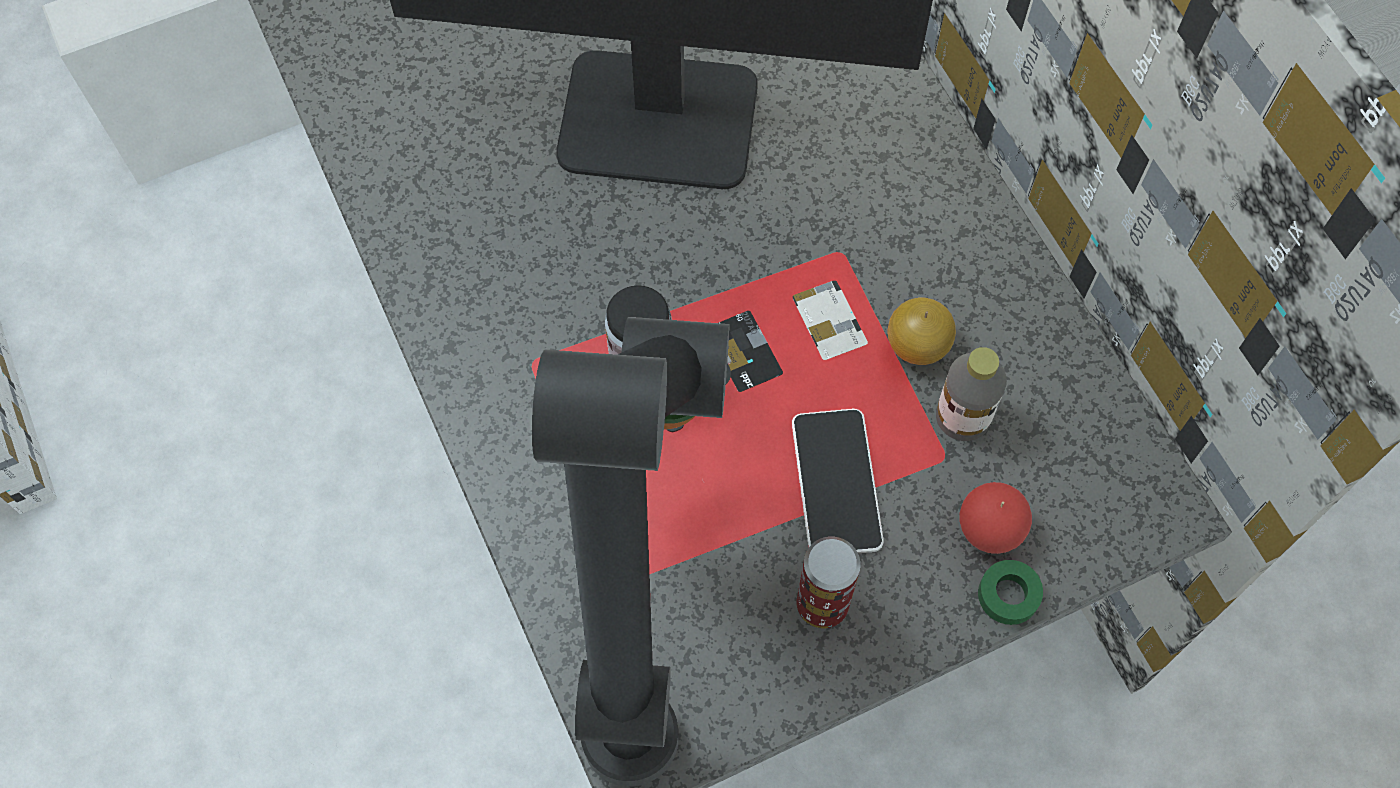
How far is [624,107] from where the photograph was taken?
1815 mm

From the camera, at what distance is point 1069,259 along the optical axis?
6.591 feet

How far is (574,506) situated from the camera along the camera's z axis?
1058mm

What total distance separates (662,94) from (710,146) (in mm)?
80

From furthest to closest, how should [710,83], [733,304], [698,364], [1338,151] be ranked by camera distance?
[710,83], [733,304], [1338,151], [698,364]

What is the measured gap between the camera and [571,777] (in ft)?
7.782

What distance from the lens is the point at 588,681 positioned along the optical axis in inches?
53.49

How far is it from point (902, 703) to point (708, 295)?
96.2cm

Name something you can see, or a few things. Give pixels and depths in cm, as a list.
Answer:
- bottle (971, 395): 156.0 cm

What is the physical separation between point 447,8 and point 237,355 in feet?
3.879

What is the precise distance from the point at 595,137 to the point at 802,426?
0.429 m

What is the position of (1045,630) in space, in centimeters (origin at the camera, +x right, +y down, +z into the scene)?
(54.7, 37.4, 246.6)

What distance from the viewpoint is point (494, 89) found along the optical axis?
1.838m

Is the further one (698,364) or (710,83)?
(710,83)

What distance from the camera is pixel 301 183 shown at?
281.6 centimetres

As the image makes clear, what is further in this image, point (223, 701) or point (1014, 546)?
point (223, 701)

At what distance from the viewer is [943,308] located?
164.9 centimetres

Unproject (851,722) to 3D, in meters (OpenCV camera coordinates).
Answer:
(0.234, 0.507, 2.406)
